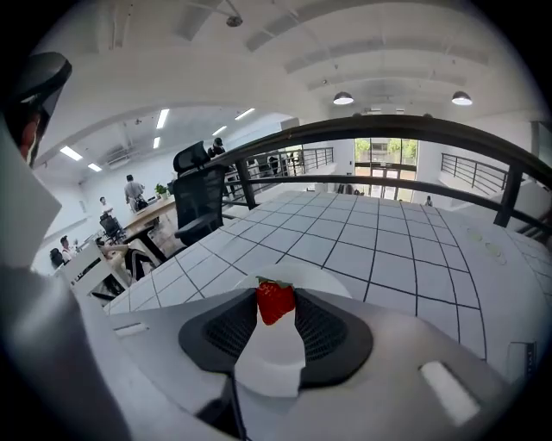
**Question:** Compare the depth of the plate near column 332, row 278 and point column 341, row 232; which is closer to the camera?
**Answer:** plate near column 332, row 278

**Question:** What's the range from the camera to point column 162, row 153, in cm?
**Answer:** 434.9

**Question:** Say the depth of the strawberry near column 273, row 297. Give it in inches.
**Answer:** 3.6

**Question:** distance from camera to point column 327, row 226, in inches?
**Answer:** 10.4

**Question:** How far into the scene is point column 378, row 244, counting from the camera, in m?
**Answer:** 0.190

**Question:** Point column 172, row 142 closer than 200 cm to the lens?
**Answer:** no

